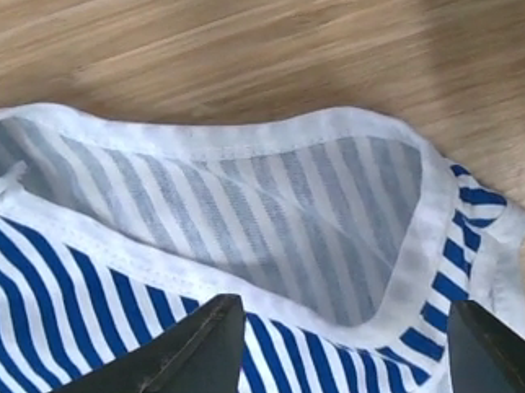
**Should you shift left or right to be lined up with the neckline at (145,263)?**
The neckline at (145,263)? left.

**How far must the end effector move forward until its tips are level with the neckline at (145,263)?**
That'd be 4.7 centimeters.

